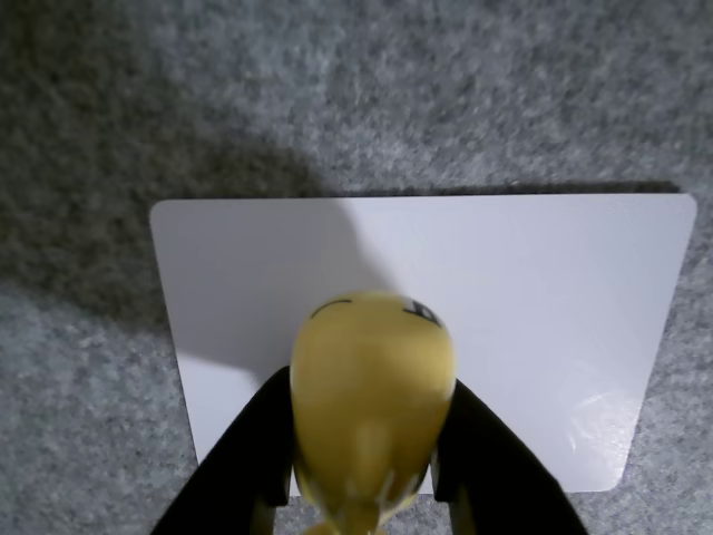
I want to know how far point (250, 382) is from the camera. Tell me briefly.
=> The estimated depth of point (250, 382) from the camera is 139 millimetres.
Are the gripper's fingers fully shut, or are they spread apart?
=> They are spread partly apart, closed around an object rather than fully shut.
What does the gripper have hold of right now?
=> It is holding a smooth, rounded yellow object with some black markings.
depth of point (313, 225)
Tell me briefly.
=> Measured from the camera, point (313, 225) is 116 millimetres away.
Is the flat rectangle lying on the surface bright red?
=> No, the flat rectangle is white.
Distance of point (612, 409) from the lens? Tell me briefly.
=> Point (612, 409) appears at a camera distance of 137 millimetres.
